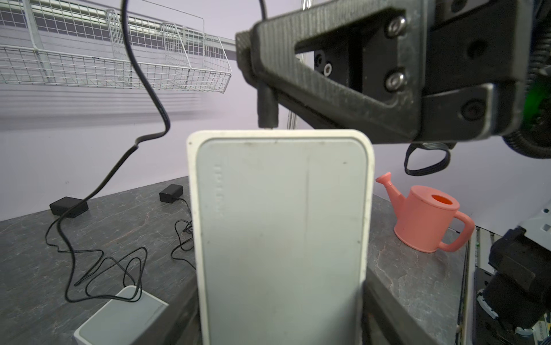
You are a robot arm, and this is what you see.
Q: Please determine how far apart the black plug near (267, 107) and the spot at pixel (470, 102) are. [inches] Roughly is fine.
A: 3in.
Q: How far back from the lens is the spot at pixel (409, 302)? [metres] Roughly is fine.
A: 0.34m.
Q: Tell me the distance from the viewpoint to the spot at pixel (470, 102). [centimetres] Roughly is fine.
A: 8cm.
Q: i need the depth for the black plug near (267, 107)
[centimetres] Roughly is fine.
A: 7cm.
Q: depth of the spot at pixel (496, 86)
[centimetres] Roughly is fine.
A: 8cm.
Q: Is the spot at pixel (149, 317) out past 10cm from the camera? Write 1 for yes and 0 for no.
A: 1
